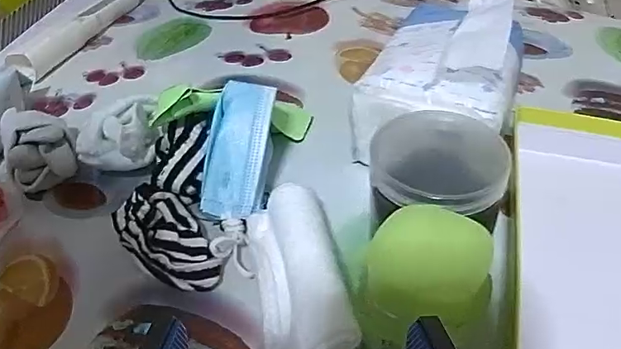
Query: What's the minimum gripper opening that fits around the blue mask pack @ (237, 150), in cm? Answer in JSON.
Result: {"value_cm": 3.7}
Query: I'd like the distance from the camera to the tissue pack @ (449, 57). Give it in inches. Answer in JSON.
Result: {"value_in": 10.3}
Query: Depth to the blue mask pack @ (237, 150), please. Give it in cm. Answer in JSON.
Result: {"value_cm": 28.8}
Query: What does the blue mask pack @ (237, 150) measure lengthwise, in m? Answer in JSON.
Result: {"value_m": 0.084}
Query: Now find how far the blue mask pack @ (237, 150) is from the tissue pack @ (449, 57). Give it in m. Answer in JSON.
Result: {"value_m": 0.129}
